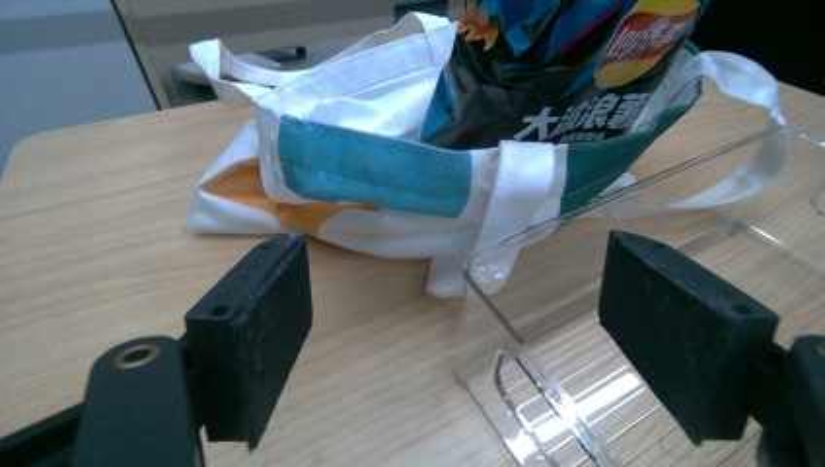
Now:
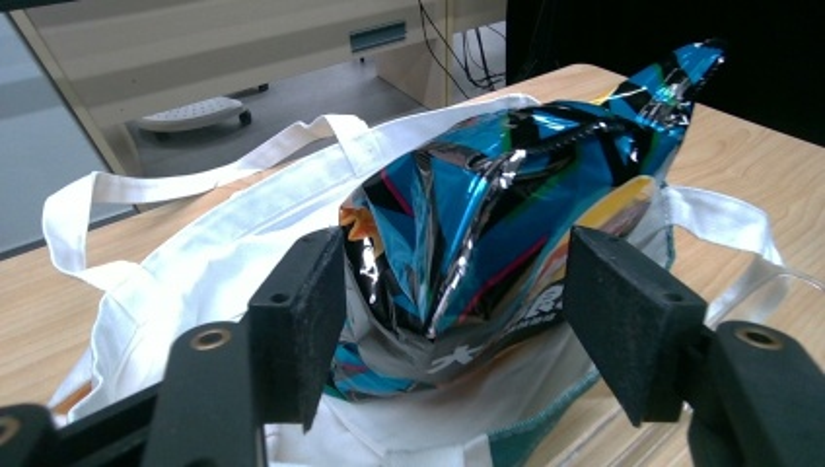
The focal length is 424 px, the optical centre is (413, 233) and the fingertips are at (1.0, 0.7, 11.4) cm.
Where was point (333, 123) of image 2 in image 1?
[421, 18]
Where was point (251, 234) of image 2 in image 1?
[347, 96]
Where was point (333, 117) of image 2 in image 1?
[421, 15]
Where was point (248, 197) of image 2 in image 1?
[348, 64]
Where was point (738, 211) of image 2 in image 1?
[755, 73]
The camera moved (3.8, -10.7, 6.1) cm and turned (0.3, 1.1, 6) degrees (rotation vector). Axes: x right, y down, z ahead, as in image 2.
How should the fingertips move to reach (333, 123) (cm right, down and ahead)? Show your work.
Match in image 1: (421, 18)
Lens distortion: small
Without the rotation = (421, 18) rotated by (-0.3, -1.1, -6) degrees = (391, 21)
Shift in y = 21 - 123 = -102 px
Pixels from centre = 21 - 233 = -212 px
Depth = (focal length × move down - pixels from centre × move ahead) / shift = (424 × (-10.7) - (-212) × 6.1) / (-102) = (-4536.8 - (-1293.2)) / (-102) = -3243.6 / (-102) = 31.8 cm
Right of the camera = (x - centre x) × depth / focal length = (333 - 413) × 31.8 / 424 = -6.0 cm
Down from the camera = (y - centre y) × depth / focal length = (123 - 233) × 31.8 / 424 = -8.2 cm
From the fingertips = (right, down, depth) - fingertips = (-6.0, -8.2, 31.8) - (1.0, 0.7, 11.4) = (-7.0, -8.9, 20.4) cm
Would closing now pinch that exact spot? no
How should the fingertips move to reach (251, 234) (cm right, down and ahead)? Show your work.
Match in image 1: (347, 96)
Lens distortion: small
Without the rotation = (347, 96) rotated by (-0.3, -1.1, -6) degrees = (325, 106)
Shift in y = 106 - 234 = -128 px
Pixels from centre = 106 - 233 = -127 px
Depth = (focal length × move down - pixels from centre × move ahead) / shift = (424 × (-10.7) - (-127) × 6.1) / (-128) = (-4536.8 - (-774.7)) / (-128) = -3762.1 / (-128) = 29.4 cm
Right of the camera = (x - centre x) × depth / focal length = (251 - 413) × 29.4 / 424 = -11.2 cm
Down from the camera = (y - centre y) × depth / focal length = (234 - 233) × 29.4 / 424 = 0.1 cm
From the fingertips = (right, down, depth) - fingertips = (-11.2, 0.1, 29.4) - (1.0, 0.7, 11.4) = (-12.2, -0.6, 18.0) cm
Would closing now pinch that exact spot? no
